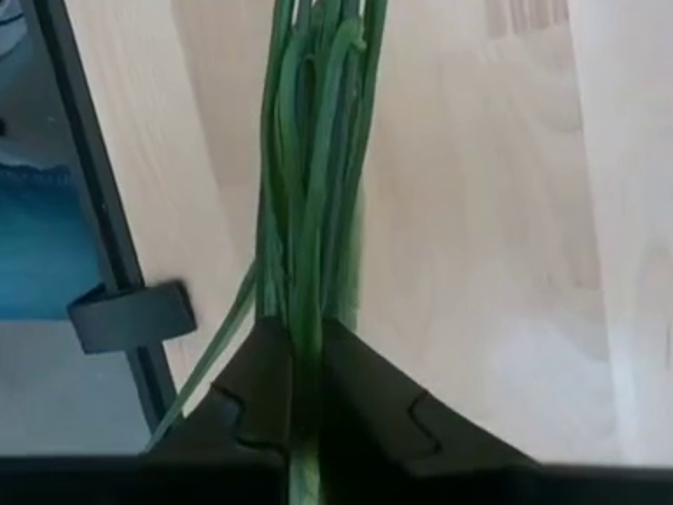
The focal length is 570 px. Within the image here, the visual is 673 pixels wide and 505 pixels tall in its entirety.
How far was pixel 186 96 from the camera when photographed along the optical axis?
0.221 metres

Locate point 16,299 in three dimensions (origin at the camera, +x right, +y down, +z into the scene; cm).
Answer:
(-27.3, 4.1, 44.8)

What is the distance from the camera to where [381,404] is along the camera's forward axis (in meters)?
0.072

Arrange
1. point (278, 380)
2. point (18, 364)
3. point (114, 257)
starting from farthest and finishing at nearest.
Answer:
1. point (18, 364)
2. point (114, 257)
3. point (278, 380)

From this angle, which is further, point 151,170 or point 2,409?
point 2,409

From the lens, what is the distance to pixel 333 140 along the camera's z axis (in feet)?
0.332

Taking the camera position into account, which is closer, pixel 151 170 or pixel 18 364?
pixel 151 170

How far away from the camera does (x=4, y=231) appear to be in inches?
16.39

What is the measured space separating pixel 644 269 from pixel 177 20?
0.202 meters

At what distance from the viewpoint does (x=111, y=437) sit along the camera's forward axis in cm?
118.4

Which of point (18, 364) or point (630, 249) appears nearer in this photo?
point (630, 249)

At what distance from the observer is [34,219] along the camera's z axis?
418mm

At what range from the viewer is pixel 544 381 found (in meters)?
0.244

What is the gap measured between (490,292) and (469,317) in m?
0.013

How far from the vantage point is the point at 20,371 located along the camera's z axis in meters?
1.141

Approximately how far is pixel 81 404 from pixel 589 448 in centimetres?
114.6

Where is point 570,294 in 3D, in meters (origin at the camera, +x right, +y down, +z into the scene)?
(0.089, 0.016, 0.234)

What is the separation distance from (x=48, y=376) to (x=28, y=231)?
2.820 ft

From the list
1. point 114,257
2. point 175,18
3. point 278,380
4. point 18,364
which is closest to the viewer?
point 278,380

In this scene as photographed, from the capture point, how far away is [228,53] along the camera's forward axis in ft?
0.709

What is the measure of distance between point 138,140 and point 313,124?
0.150m

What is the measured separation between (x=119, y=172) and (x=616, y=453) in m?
0.237

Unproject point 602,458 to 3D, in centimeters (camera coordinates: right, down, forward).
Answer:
(10.7, 8.5, 25.2)
